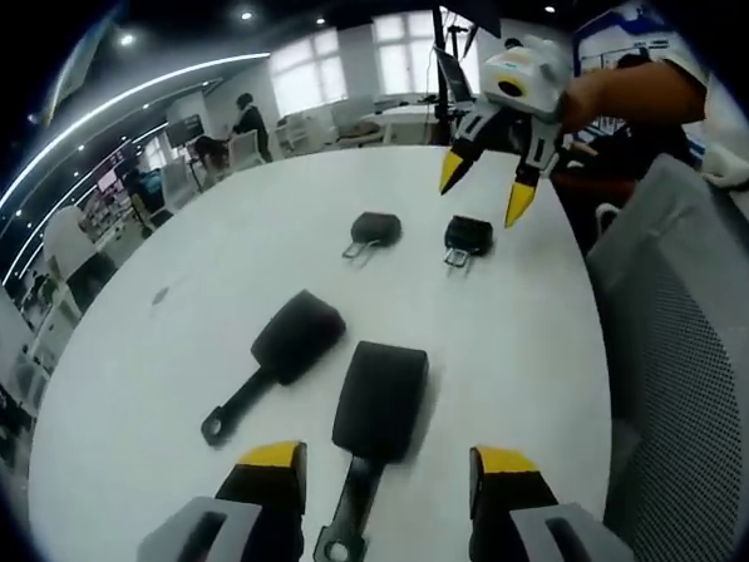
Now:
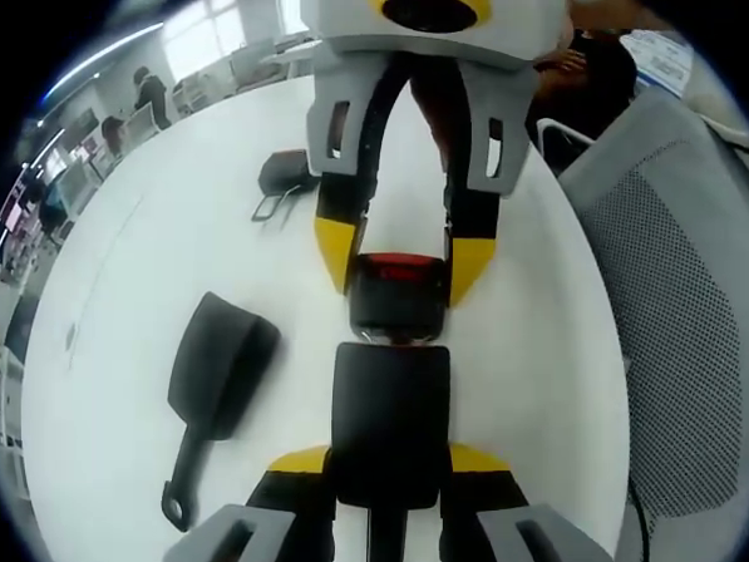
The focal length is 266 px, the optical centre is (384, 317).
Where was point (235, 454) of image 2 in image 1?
[287, 400]
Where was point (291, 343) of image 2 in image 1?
[351, 339]
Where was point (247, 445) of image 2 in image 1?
[298, 397]
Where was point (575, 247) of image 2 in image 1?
[584, 309]
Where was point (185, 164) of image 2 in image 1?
[291, 201]
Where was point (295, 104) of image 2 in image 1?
[387, 171]
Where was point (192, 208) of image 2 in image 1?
[296, 237]
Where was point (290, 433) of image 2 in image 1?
[331, 392]
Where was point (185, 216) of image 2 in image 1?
[289, 241]
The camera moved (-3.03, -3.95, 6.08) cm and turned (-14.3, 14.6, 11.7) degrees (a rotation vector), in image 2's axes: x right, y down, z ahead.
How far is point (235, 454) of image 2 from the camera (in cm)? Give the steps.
Same point in image 1: (287, 400)
Lens distortion: too large to triangulate
Depth ~ 11.7 cm
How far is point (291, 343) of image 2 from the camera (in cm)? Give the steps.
Same point in image 1: (351, 339)
Lens distortion: small
With the camera's turn undone = (351, 339) rotated by (14.3, -14.6, -11.7) degrees = (277, 286)
Shift in y = 286 - 343 = -57 px
Pixels from centre = 286 - 317 = -31 px
Depth = (focal length * move down - pixels from centre * move ahead) / shift = (266 * (-3.95) - (-31) * 6.08) / (-57) = (-1050.7 - (-188.48)) / (-57) = -862.22 / (-57) = 15.1 cm
